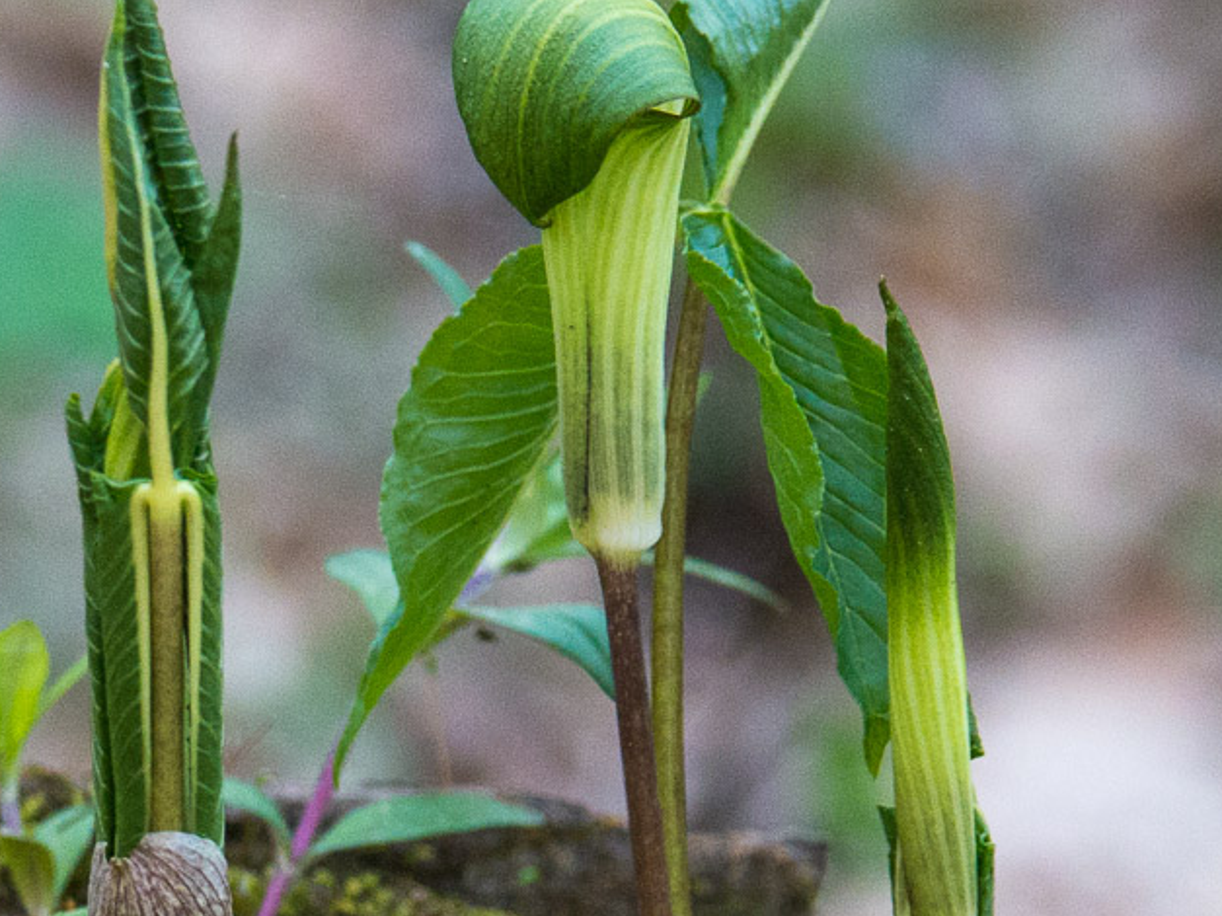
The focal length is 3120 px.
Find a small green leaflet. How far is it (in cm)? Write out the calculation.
Pixel: (460, 460)
Edges: (336, 770), (531, 246)
Apparent size = sqrt((531 - 336)^2 + (770 - 246)^2) = 559 px
Actual size ≈ 6.1 cm
Distance = focal length * actual size / apparent size = 3120 * 6.1 / 559 = 34.0 cm
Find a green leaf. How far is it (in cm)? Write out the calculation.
Pixel: (813, 437)
Edges: (727, 213), (874, 772)
Apparent size = sqrt((874 - 727)^2 + (772 - 213)^2) = 578 px
Actual size ≈ 6.1 cm
Distance = focal length * actual size / apparent size = 3120 * 6.1 / 578 = 32.9 cm
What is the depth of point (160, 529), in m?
0.292
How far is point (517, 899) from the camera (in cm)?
48.4
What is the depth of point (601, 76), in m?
0.297
